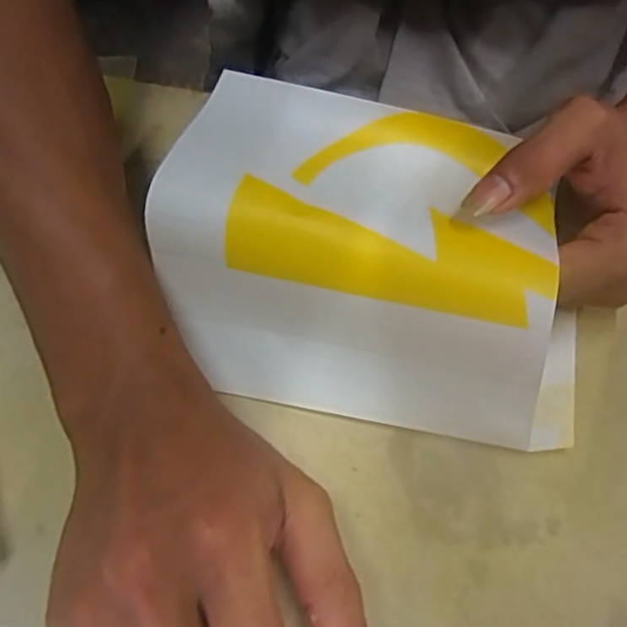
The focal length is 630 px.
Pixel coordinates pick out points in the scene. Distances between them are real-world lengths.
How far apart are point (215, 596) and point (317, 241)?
129 mm

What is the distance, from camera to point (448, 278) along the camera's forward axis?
243 millimetres

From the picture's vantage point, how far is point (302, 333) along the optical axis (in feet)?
0.920

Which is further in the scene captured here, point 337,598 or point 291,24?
point 291,24

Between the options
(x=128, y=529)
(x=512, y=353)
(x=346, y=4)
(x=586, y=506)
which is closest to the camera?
(x=128, y=529)

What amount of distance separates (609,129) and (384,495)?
17.9 cm

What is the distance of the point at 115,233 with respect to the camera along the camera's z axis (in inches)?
10.89

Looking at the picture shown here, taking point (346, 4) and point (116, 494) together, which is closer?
point (116, 494)

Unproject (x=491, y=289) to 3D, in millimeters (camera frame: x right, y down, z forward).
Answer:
(69, -10, 238)

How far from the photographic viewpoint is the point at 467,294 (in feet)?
0.788

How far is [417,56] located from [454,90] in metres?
0.035

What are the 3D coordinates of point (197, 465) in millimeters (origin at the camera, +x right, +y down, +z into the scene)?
(-38, 50, 226)

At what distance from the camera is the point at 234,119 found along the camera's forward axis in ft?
0.988

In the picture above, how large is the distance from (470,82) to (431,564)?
0.927 ft

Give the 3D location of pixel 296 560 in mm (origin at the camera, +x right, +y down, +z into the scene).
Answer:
(-5, 85, 232)

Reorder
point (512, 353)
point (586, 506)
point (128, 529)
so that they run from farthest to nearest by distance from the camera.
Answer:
point (586, 506) > point (512, 353) > point (128, 529)

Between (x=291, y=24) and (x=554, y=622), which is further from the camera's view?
(x=291, y=24)

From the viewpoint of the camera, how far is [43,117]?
28.0 centimetres

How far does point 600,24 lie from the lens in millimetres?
381

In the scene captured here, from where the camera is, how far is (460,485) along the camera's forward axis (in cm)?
27.2

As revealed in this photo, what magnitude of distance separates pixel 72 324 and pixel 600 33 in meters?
0.362

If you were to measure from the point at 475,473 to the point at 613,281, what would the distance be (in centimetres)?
10.0

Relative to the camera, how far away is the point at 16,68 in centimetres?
28.1
